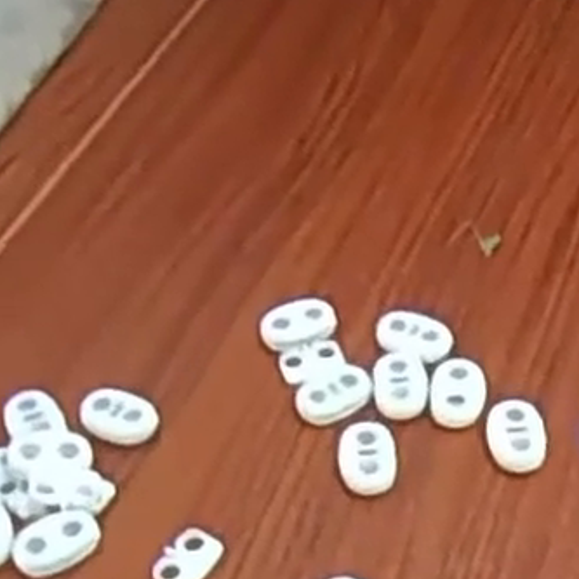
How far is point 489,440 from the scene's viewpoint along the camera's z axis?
0.345 m

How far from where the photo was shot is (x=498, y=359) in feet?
1.227

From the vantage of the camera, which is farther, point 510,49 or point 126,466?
point 510,49

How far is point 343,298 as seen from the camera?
39.6cm

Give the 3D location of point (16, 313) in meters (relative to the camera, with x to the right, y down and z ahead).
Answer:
(-0.085, 0.008, 0.401)

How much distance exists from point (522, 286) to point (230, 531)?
125 mm

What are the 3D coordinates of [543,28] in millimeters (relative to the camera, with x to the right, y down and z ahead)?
(96, -98, 489)

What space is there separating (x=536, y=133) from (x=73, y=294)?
169 millimetres

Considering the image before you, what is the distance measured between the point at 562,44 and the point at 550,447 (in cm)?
19.3

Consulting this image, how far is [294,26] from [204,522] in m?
0.232

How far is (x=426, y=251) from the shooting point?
1.345ft

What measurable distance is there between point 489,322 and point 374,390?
47mm

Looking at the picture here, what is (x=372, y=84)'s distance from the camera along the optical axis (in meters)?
0.473

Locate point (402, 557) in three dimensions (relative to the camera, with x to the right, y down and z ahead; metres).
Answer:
(0.029, 0.069, 0.327)

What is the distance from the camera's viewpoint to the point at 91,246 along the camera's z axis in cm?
42.1

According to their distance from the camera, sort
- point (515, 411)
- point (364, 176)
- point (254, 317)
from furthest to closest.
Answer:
point (364, 176) → point (254, 317) → point (515, 411)

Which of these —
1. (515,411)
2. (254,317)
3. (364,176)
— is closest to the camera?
(515,411)

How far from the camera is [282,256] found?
41.2 centimetres

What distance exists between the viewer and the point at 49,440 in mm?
350

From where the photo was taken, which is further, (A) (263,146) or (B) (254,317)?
(A) (263,146)

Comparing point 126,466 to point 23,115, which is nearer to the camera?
point 126,466

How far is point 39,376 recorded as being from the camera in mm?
379

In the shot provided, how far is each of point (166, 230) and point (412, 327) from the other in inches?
3.74
